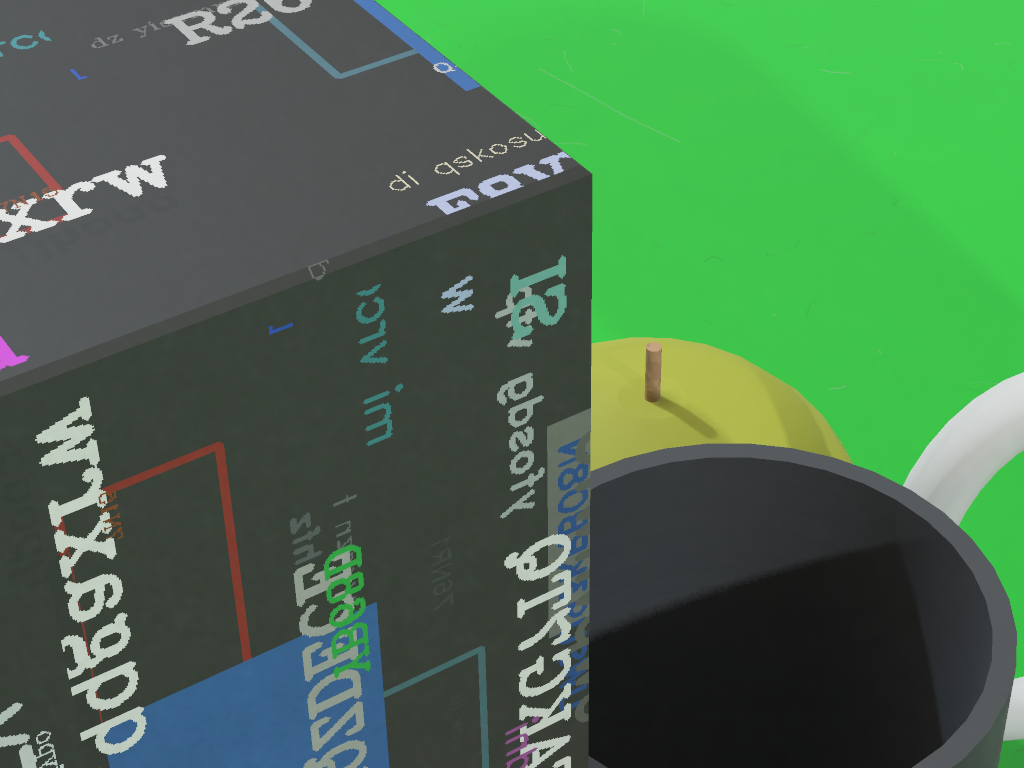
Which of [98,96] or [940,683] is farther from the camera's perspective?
[940,683]

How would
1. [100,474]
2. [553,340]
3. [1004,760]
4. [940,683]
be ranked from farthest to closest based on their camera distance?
[1004,760] > [940,683] > [553,340] > [100,474]

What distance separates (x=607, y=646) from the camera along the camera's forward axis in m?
0.317

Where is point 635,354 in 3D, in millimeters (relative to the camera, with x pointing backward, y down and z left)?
(-359, -5, -20)

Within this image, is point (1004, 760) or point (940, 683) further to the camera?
point (1004, 760)

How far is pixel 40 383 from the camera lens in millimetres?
170

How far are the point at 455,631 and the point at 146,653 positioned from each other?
3.5 cm

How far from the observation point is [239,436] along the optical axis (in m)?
0.185

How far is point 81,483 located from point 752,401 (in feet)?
0.614

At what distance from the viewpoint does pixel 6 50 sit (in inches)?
8.24

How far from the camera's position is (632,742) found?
33.3cm

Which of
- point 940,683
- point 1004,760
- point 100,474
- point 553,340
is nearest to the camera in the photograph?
point 100,474

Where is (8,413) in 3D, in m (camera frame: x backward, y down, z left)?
(-0.170, 0.002, 0.039)

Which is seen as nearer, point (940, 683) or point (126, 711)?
point (126, 711)

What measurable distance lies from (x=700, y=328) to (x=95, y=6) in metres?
0.276

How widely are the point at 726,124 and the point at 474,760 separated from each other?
13.27 inches

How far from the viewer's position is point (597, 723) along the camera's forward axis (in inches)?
12.85

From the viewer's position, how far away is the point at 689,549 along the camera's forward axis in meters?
0.311

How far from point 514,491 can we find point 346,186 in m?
0.037

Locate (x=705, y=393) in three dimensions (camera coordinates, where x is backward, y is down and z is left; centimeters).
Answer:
(-34.9, 0.2, -3.1)

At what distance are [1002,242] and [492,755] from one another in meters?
0.304

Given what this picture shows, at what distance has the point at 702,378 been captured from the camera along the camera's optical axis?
0.353m

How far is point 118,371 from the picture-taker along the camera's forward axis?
0.174 m
